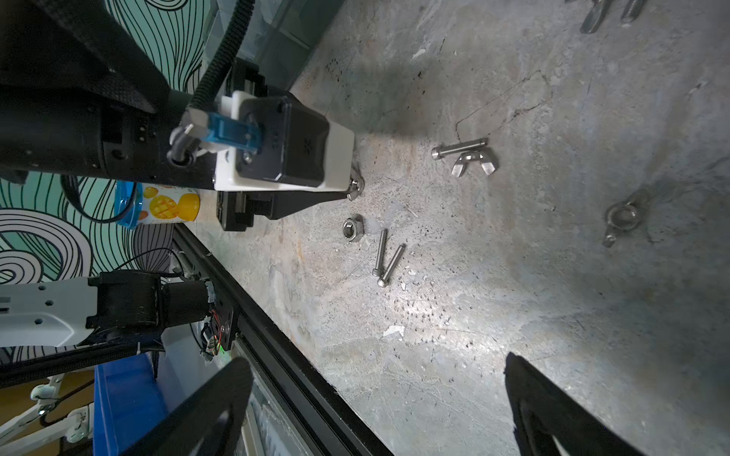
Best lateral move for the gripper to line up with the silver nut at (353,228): left.
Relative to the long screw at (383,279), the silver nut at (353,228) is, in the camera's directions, 2.6 centimetres left, 3.8 centimetres up and 2.8 centimetres forward.
